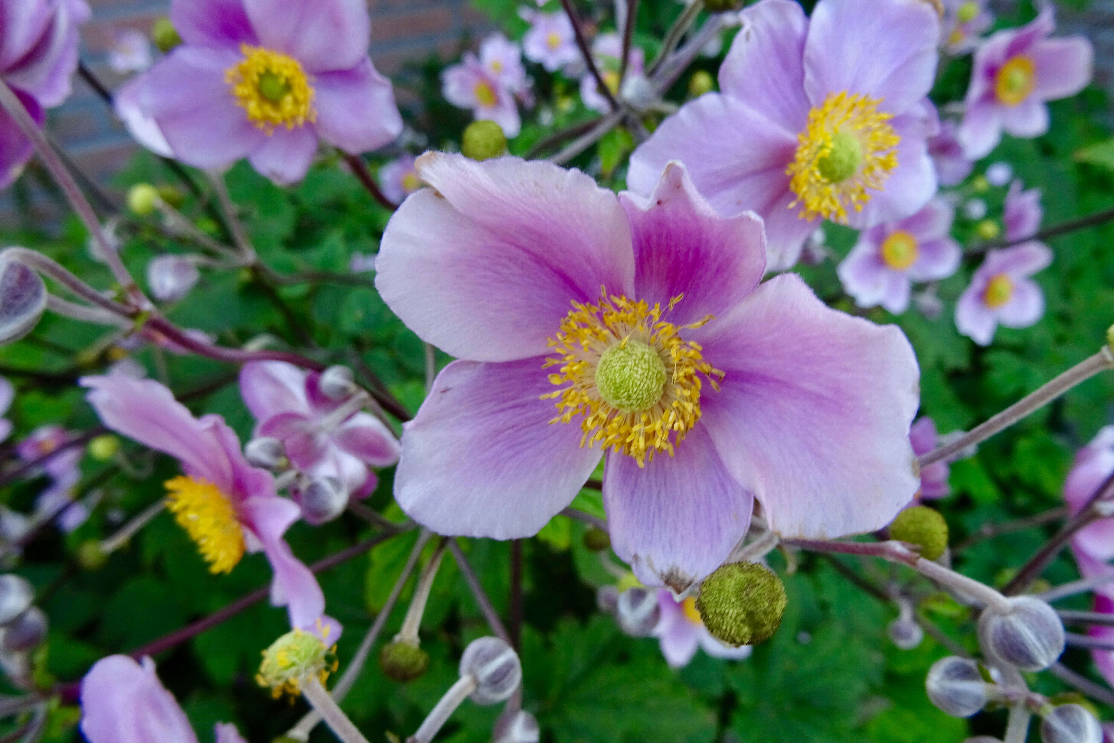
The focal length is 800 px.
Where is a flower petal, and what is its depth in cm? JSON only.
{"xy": [813, 410], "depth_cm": 8.9}
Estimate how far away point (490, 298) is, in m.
0.097
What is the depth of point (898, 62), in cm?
11.8
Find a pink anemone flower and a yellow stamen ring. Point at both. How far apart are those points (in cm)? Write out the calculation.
Pink anemone flower: at (634, 371), depth ≈ 10.0 cm
Yellow stamen ring: at (628, 375), depth ≈ 10.0 cm
Offset across the image ≈ 0.1 cm
Depth offset = 10.0 - 10.0 = 0.0 cm
Total distance = √(offset across the image² + depth offset²) = √(0.1² + 0.0²) = 0.1 cm
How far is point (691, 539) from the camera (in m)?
0.095
